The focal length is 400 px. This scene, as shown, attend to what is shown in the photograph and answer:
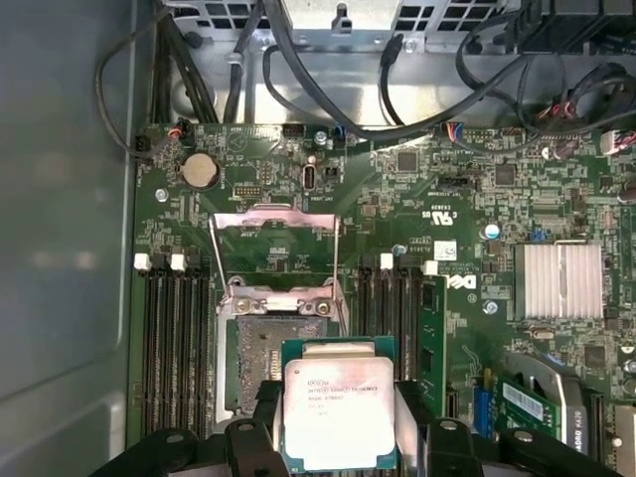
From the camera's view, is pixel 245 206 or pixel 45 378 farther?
pixel 245 206

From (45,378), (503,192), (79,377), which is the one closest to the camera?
(45,378)

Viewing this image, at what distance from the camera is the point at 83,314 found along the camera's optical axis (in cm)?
19.0

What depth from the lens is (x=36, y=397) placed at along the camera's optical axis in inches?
6.25

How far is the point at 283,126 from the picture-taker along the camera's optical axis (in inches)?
9.22

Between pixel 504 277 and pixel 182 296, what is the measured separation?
188mm

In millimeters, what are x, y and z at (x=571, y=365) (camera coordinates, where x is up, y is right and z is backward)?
(-71, 149, -227)

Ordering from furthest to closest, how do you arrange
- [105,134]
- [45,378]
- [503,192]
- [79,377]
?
1. [503,192]
2. [105,134]
3. [79,377]
4. [45,378]

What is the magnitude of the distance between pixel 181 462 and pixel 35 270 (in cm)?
10.9

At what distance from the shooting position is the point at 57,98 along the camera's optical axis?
167 mm

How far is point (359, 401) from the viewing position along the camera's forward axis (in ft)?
0.497

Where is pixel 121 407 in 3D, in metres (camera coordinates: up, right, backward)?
(-0.095, -0.112, -0.226)

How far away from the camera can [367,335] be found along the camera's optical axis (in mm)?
225

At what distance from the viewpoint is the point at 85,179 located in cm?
19.0

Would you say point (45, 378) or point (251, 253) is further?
point (251, 253)

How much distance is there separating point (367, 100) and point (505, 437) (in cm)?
20.5

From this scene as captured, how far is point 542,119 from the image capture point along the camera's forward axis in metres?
0.231

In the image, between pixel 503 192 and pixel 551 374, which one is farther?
pixel 503 192

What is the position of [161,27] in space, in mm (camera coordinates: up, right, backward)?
(133, -95, -241)

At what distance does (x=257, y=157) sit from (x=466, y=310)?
0.500 ft

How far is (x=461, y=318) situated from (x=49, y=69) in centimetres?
23.7

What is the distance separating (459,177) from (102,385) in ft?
0.743

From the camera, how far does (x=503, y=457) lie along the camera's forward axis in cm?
10.4
